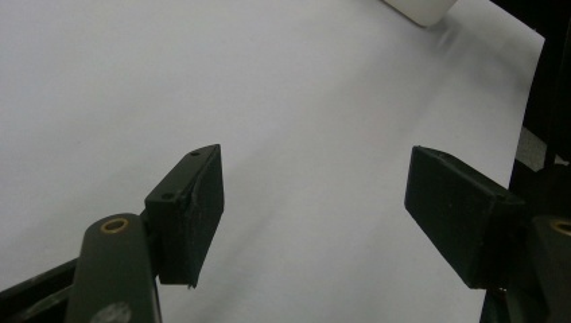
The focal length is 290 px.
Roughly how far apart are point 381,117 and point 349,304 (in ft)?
0.498

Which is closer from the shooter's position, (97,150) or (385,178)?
(97,150)

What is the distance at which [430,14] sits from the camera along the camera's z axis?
325mm

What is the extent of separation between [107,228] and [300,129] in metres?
0.162

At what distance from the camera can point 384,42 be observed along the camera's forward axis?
0.306 metres

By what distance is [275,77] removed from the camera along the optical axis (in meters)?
0.234

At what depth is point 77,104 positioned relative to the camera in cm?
17.4

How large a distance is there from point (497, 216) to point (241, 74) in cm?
19.4

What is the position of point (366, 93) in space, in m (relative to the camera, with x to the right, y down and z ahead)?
(0.071, -0.060, 0.257)

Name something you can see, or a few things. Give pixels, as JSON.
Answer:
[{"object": "tray", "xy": [416, 7]}]

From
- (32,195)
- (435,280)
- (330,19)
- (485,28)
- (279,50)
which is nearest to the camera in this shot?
(32,195)

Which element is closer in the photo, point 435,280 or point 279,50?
point 435,280

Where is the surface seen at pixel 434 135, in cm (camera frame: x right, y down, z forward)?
(13.1, -2.3, 25.7)

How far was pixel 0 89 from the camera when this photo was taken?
164 mm

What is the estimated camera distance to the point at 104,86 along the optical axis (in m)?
0.185

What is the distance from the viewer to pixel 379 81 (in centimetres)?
27.0

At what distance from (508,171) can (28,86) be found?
368 mm

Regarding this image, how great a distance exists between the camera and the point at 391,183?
21.5 centimetres
